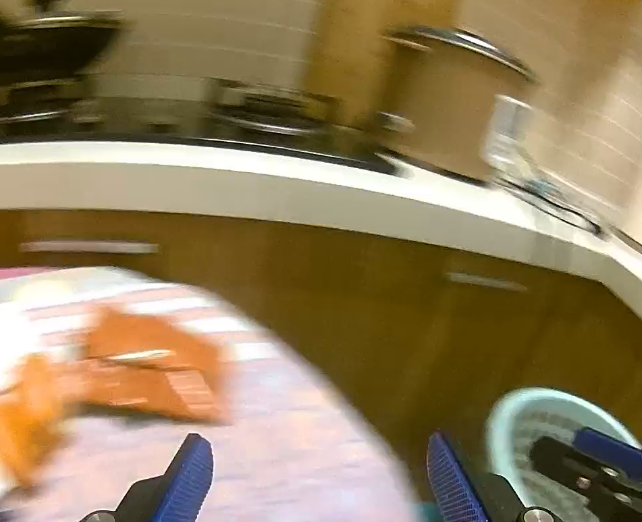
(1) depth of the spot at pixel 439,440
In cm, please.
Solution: 10.3 cm
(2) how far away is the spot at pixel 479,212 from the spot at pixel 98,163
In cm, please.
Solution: 42.9 cm
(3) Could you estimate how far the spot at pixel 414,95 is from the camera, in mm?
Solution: 613 mm
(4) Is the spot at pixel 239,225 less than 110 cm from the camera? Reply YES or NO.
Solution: YES
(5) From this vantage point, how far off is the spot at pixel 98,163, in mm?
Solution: 352 mm
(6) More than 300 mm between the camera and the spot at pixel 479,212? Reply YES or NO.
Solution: YES
